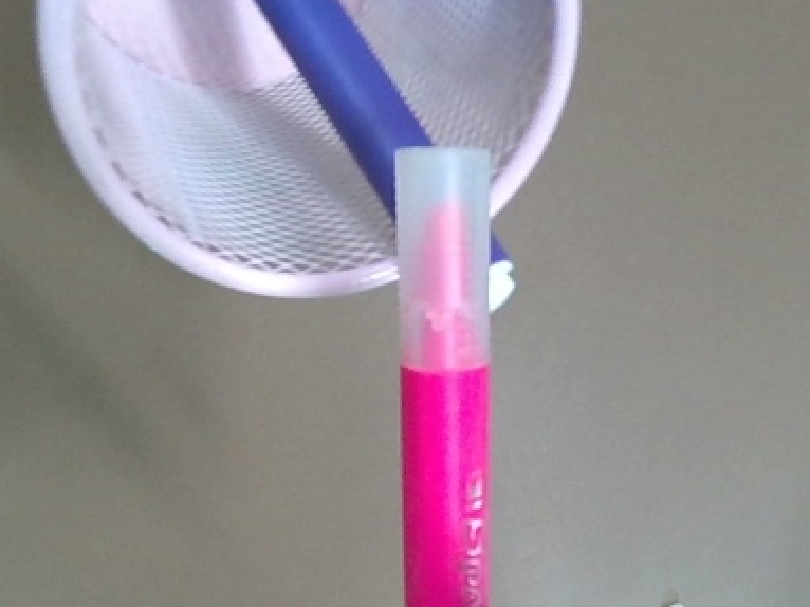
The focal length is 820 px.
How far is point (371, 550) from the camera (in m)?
0.394
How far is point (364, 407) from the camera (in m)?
0.329
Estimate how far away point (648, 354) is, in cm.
39.5
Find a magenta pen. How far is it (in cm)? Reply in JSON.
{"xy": [443, 182], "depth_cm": 12.0}
